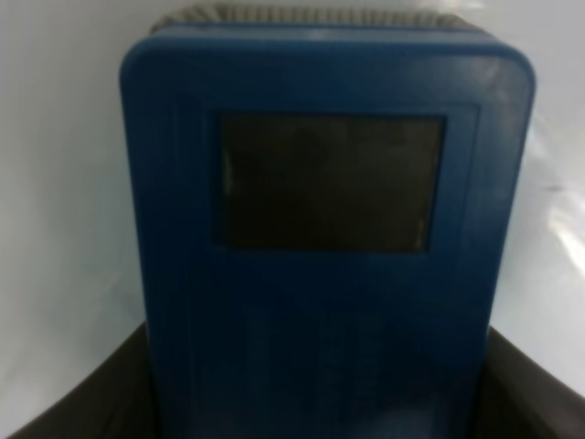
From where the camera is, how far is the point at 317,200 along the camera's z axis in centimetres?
8.0

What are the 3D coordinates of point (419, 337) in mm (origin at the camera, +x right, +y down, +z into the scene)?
(20, 19, 88)

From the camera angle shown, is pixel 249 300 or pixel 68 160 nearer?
pixel 249 300

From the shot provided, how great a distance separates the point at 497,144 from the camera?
0.077 m

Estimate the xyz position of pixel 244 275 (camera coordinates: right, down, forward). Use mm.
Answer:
(-8, 8, 84)

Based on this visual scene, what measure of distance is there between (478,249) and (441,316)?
0.040 feet

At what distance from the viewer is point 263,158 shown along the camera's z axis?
78mm

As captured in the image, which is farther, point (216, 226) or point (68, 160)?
point (68, 160)

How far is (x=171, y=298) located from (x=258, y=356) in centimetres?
1.7

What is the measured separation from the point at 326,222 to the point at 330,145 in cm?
1.1

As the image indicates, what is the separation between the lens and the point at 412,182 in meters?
0.079

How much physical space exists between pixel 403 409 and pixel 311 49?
0.196 ft

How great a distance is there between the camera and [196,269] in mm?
84

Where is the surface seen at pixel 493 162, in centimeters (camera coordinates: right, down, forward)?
(2.8, -0.8, 7.8)

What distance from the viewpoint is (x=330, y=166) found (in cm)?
7.8

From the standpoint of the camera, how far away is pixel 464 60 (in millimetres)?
73

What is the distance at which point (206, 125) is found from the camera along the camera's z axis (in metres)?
0.076

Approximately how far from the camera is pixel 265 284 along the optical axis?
85 mm

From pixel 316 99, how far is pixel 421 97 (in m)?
0.014

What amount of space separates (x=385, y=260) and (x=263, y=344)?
2.4 centimetres
